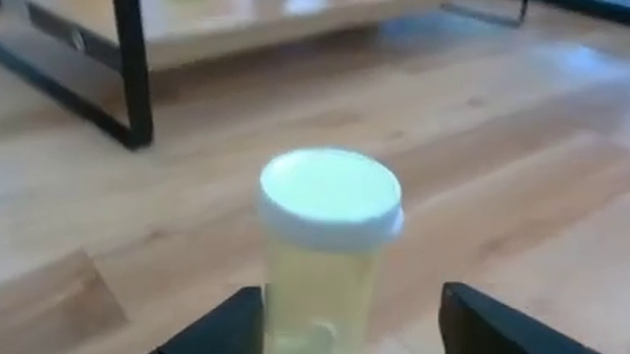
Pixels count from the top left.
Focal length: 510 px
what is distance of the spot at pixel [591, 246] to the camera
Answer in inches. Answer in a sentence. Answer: The estimated depth of the spot at pixel [591, 246] from the camera is 7.8in.
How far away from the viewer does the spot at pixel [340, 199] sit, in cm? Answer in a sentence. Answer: From the lens, the spot at pixel [340, 199] is about 8.8cm away.
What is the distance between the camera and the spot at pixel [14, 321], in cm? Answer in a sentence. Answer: Measured from the camera, the spot at pixel [14, 321] is 13.8cm away.
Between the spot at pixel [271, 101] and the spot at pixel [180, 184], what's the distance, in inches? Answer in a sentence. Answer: Between the spot at pixel [271, 101] and the spot at pixel [180, 184], the distance is 3.9in.
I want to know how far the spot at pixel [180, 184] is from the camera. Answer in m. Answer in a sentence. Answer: In this image, the depth of the spot at pixel [180, 184] is roughly 0.206m.
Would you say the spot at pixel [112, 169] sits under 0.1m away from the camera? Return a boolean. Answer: False
